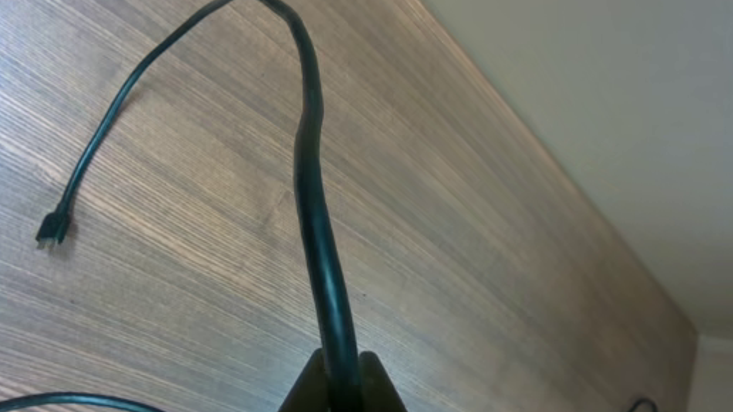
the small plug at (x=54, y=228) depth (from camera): 0.304 m.
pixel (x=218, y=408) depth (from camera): 0.367 m.
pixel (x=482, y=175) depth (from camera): 0.581 m.
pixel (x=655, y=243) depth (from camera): 0.757 m.
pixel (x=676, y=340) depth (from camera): 0.901 m.
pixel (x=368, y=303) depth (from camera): 0.464 m.
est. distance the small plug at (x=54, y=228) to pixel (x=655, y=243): 0.819 m.
